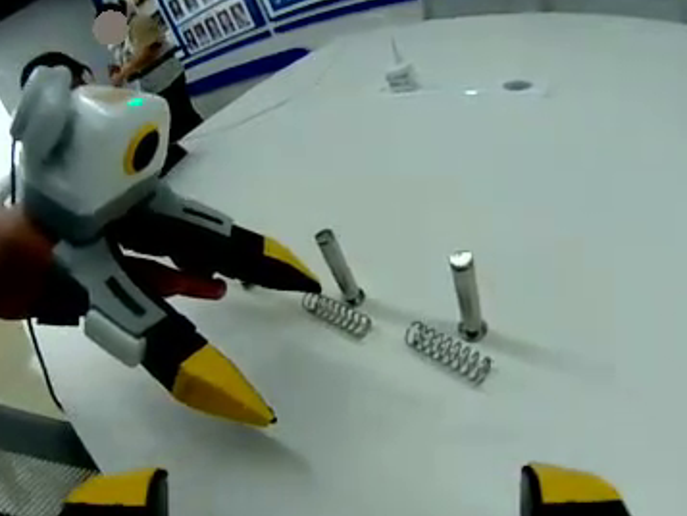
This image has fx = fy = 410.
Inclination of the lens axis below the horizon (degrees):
37 degrees
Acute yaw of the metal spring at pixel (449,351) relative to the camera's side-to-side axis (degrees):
46 degrees
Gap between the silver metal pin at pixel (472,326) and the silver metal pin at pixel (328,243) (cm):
7.3 cm
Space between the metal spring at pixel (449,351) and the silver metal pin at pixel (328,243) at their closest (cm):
4.5 cm
